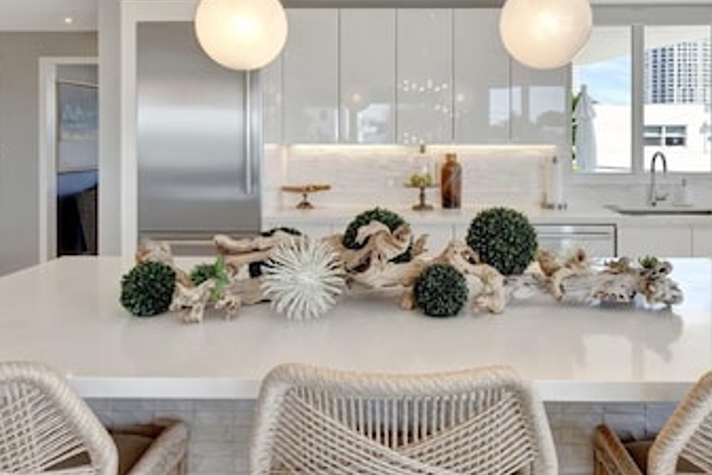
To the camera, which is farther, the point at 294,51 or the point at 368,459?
the point at 294,51

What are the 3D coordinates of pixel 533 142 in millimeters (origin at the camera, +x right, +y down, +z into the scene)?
(1187, -639, 4035)

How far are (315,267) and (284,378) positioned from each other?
1.95ft

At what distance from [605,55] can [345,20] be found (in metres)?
1.91

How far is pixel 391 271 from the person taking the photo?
168 centimetres

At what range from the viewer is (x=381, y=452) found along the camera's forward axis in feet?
3.51

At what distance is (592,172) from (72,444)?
4000 mm

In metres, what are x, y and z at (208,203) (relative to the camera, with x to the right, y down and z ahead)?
(-0.88, -0.22, 3.87)

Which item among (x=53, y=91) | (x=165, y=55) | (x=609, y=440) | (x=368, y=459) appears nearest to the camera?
(x=368, y=459)

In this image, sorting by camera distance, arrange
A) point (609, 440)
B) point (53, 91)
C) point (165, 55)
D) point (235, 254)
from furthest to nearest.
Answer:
point (53, 91), point (165, 55), point (235, 254), point (609, 440)

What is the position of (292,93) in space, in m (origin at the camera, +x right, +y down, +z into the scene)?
(-0.41, -0.95, 4.05)

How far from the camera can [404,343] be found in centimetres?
143

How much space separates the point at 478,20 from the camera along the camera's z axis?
153 inches

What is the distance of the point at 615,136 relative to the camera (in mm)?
4364

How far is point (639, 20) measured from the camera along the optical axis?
4.08 meters

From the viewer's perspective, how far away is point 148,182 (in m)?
3.84

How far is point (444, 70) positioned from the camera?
13.0ft

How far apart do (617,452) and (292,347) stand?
76 cm

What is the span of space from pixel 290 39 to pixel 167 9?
76cm

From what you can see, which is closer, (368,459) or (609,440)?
(368,459)

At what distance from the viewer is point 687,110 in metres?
4.26

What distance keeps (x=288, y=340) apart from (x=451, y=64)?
2945mm

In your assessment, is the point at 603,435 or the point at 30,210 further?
the point at 30,210
